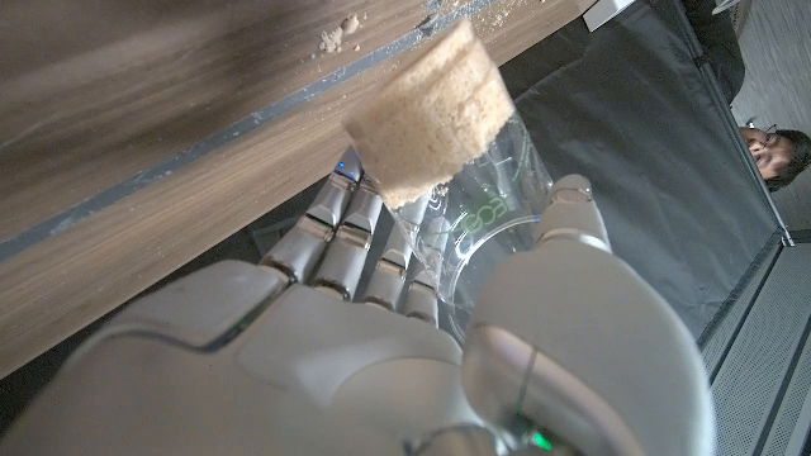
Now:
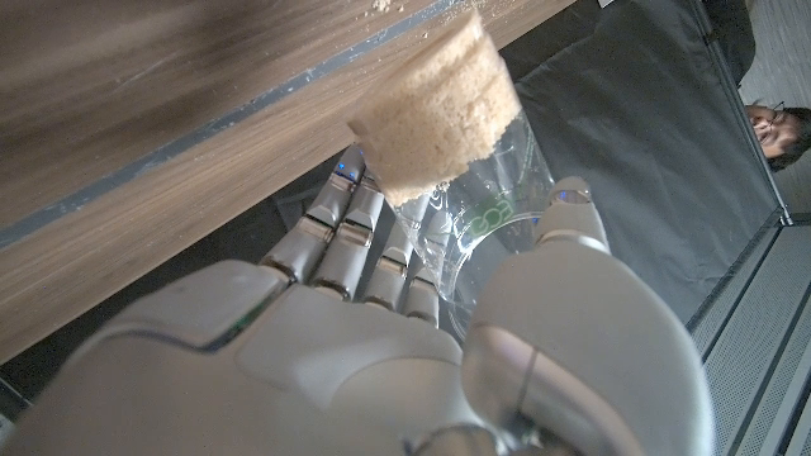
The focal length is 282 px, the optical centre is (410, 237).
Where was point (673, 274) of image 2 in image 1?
[673, 299]
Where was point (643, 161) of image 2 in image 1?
[637, 184]
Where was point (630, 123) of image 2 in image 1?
[623, 145]
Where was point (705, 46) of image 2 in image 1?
[696, 68]
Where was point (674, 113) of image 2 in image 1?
[668, 135]
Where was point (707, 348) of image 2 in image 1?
[712, 371]
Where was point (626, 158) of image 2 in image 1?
[620, 181]
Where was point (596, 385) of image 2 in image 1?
on the gripper
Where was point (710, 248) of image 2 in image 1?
[710, 272]
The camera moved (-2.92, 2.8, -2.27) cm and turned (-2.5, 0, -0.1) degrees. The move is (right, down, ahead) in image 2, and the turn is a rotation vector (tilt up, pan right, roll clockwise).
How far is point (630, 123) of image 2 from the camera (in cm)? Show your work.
In image 1: (623, 145)
Lens distortion: small, but non-square pixels can throw off triangulation
Depth by eye ≈ 74.6 cm
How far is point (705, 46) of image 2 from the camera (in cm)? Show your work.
In image 1: (696, 68)
Lens distortion: small, but non-square pixels can throw off triangulation
Depth by eye ≈ 86.8 cm
